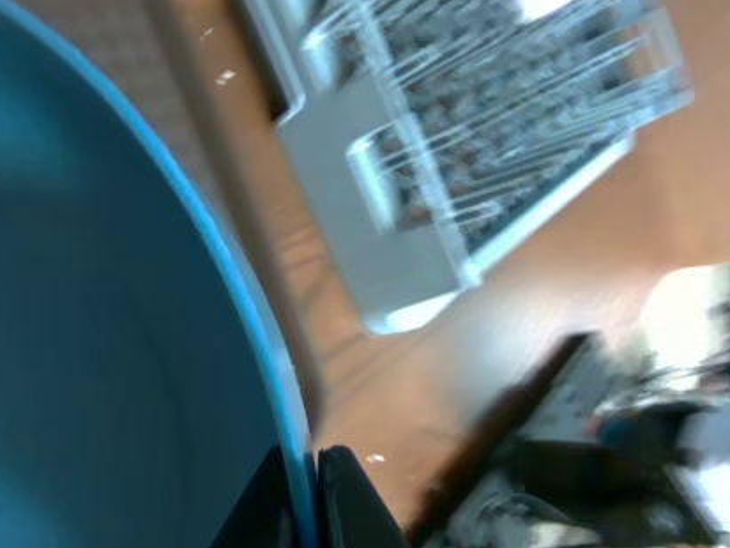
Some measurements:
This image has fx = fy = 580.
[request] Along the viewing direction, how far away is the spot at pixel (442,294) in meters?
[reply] 0.365
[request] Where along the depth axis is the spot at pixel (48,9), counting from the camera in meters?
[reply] 0.293
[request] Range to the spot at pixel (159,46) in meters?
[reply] 0.337
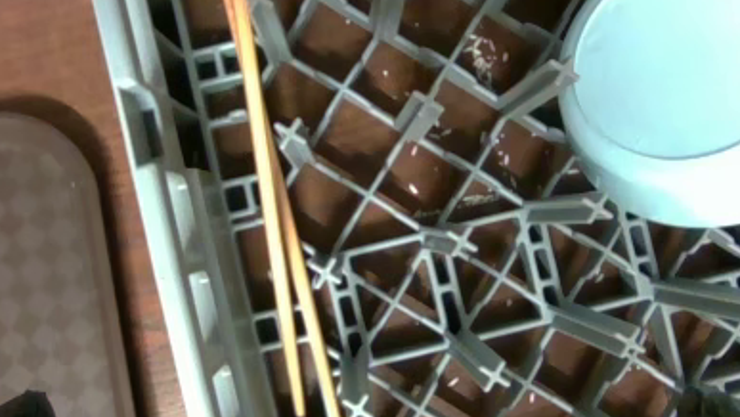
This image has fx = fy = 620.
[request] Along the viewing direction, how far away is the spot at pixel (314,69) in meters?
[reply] 0.322
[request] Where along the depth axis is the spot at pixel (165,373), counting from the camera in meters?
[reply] 0.315
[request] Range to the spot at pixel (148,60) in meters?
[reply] 0.242
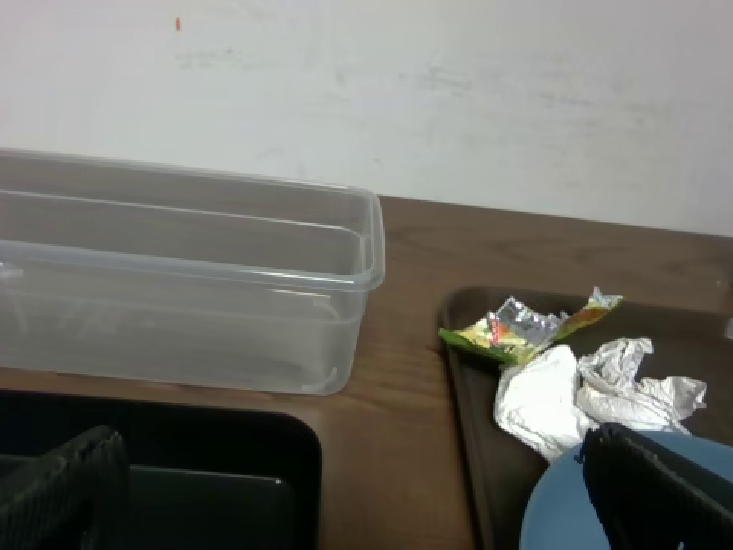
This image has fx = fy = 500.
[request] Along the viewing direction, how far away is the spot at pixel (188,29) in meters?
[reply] 0.518
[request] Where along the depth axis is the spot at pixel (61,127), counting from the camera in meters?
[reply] 0.572
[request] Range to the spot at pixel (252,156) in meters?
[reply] 0.592
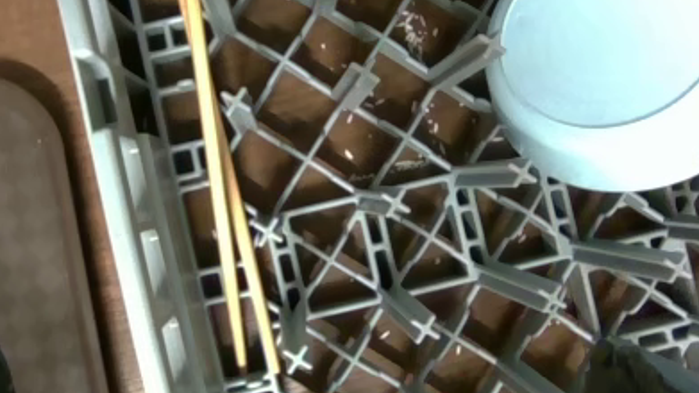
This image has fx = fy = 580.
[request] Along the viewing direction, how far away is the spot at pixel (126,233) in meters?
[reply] 0.216
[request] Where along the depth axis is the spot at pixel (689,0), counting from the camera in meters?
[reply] 0.228
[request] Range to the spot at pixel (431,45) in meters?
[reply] 0.325
